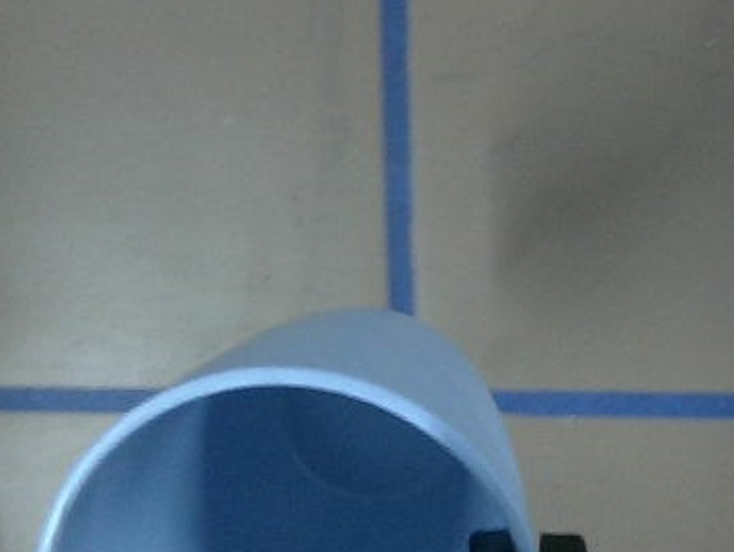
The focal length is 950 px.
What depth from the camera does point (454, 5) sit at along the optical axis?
1.063 feet

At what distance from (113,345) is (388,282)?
4.12 inches

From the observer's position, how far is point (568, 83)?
324mm

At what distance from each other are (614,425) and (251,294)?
0.462 ft

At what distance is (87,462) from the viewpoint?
15.0cm

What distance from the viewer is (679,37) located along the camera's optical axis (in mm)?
316

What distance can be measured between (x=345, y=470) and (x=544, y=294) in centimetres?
12.0

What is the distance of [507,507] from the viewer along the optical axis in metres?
0.141

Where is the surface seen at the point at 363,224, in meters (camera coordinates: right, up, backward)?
(-0.001, 0.018, -0.342)

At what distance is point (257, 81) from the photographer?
338mm

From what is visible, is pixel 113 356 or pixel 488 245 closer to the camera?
pixel 488 245

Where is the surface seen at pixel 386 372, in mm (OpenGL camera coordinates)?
(3, -16, -161)

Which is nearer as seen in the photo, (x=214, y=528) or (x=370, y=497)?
(x=214, y=528)

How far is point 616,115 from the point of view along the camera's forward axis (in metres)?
0.323

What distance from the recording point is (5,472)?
377 millimetres

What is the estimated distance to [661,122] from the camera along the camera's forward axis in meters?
0.322

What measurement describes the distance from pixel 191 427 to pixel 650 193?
0.191 meters

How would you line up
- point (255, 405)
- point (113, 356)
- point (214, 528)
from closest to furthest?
point (214, 528) → point (255, 405) → point (113, 356)

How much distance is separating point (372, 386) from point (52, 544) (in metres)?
0.055

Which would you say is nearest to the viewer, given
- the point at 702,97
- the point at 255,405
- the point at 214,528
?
the point at 214,528

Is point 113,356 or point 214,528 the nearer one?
point 214,528

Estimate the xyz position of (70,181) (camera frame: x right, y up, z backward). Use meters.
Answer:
(-0.106, 0.034, -0.353)

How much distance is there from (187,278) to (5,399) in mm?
85
